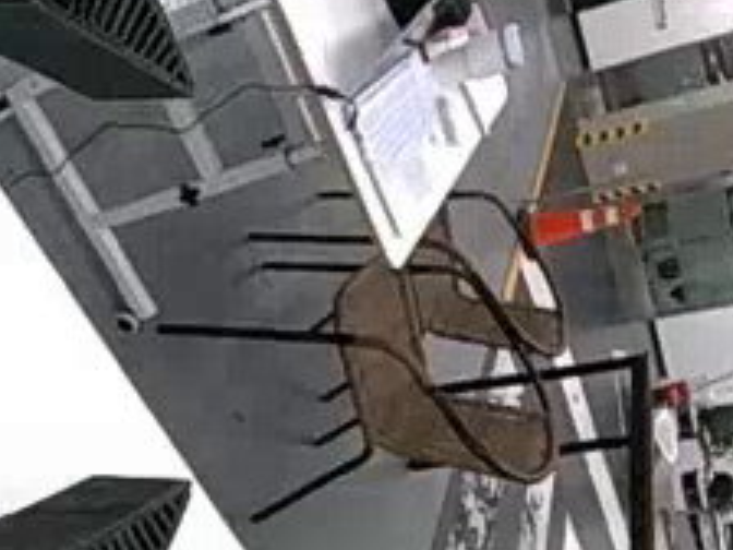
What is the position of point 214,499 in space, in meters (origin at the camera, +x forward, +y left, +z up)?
(1.707, 0.353, -0.530)

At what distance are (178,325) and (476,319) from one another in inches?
34.01

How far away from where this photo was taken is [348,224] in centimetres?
260.9

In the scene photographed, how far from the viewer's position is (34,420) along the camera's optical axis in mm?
479

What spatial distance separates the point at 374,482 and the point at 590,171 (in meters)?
6.478

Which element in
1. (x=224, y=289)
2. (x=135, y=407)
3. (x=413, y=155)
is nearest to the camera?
(x=135, y=407)

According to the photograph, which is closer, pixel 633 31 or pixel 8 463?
pixel 8 463

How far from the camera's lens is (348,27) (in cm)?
119.4

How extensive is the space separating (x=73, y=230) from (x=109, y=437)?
1085mm

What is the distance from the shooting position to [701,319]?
973.3cm

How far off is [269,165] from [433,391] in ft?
1.780

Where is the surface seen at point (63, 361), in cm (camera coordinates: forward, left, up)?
(51.0, 20.6, -6.0)

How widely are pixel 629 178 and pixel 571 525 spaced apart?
15.301 feet

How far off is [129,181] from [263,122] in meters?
0.640

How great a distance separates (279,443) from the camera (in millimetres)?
1978

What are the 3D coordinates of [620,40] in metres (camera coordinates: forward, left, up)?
(9.134, -3.377, 3.120)

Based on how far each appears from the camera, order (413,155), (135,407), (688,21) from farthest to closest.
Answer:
(688,21)
(413,155)
(135,407)

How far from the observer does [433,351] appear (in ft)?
10.551

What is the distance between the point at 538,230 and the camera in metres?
4.869

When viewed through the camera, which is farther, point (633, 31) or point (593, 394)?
point (633, 31)

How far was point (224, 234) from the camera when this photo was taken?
1.961m

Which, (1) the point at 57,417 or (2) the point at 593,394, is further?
(2) the point at 593,394

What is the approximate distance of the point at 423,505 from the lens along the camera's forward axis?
270.5cm
